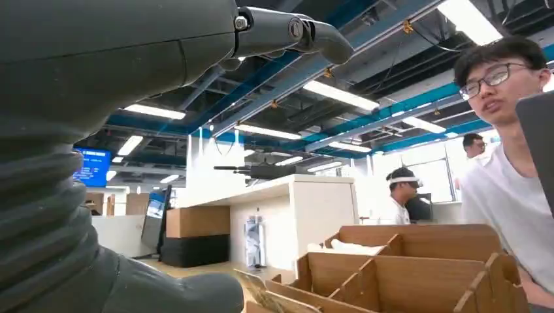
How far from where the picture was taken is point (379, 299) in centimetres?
26.8

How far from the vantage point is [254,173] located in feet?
2.504

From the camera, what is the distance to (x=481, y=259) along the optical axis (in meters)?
0.243

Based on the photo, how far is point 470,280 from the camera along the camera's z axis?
0.697ft

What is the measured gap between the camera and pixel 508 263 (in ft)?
0.709
